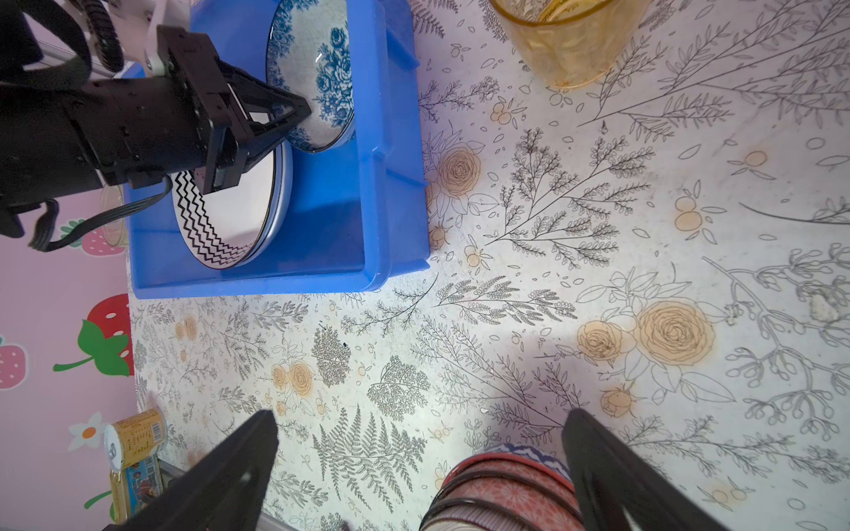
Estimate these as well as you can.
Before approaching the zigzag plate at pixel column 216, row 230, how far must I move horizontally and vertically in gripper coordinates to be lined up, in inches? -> Left 10.0 inches and down 2.1 inches.
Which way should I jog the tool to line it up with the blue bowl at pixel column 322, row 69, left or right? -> Left.
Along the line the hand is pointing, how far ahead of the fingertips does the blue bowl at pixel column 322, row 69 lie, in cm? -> 26.4 centimeters.
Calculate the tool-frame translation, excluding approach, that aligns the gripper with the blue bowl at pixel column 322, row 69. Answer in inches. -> Left 3.5 inches and up 4.3 inches.
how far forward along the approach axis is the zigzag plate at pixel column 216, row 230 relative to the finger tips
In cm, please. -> 29.3 centimeters.
